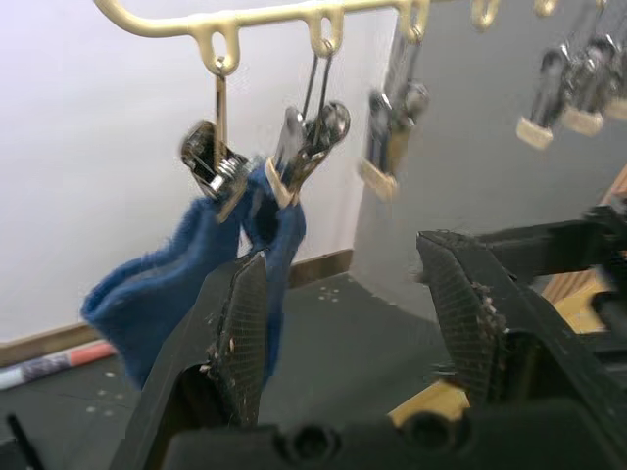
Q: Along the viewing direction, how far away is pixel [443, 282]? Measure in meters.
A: 0.087
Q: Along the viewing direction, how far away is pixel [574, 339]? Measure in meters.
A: 0.065
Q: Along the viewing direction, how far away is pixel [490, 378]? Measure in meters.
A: 0.068
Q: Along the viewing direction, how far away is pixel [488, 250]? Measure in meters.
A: 0.085
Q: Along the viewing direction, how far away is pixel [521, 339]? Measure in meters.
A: 0.065
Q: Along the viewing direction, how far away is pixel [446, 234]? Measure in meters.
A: 0.099
